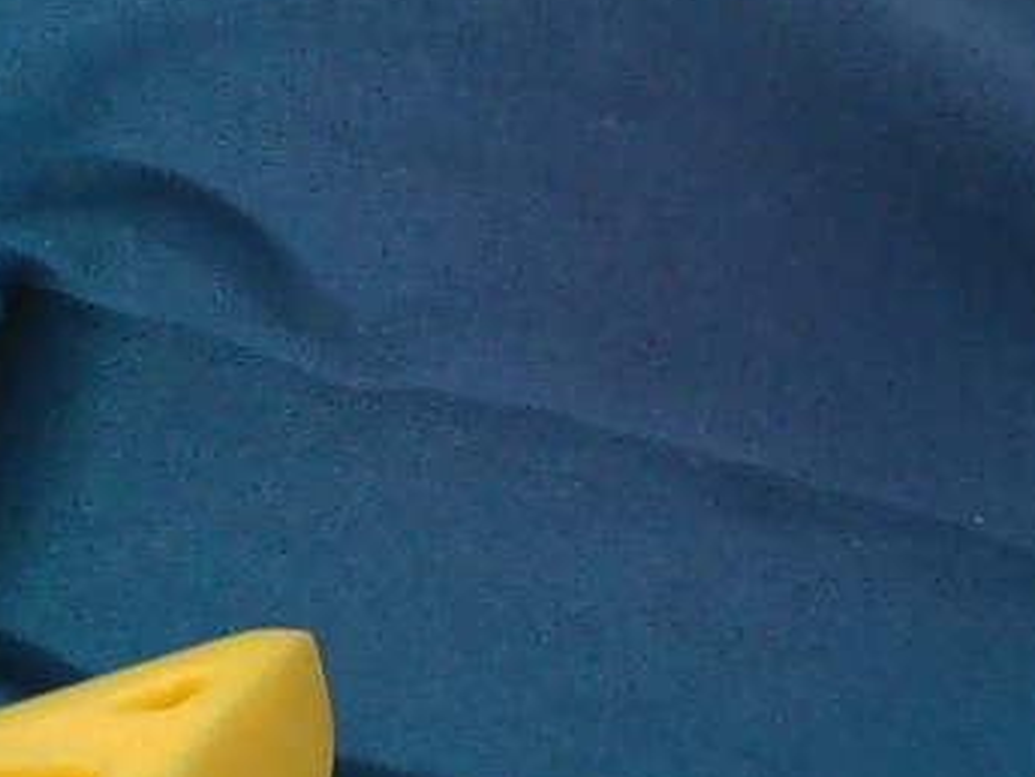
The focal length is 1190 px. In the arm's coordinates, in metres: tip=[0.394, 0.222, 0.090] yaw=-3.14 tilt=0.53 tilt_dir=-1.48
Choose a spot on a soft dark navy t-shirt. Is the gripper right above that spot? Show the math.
Soft dark navy t-shirt: at (699, 329)
Where the gripper would land: (725, 537)
Gap right in the picture ~ -0.003 m
Gap up in the picture ~ 0.028 m
Picture right, in the arm's axes = (cos(yaw), sin(yaw)) = (cos(-3.14), sin(-3.14)) = (-1.000, -0.002)
Picture up, in the arm's axes = (-sin(yaw), cos(yaw)) = (0.002, -1.000)
Move = gap right * picture right + gap up * picture up = -0.003 * (-1.000, -0.002) + 0.028 * (0.002, -1.000) = (0.003, -0.028) m
New position = tip + move = (0.394, 0.222) + (0.003, -0.028) = (0.397, 0.194) m
Distance to move = sqrt(0.003**2 + (-0.028)**2) = 0.028 m
Lined up (within 0.02 m)? 0.028 >= 0.02, so no
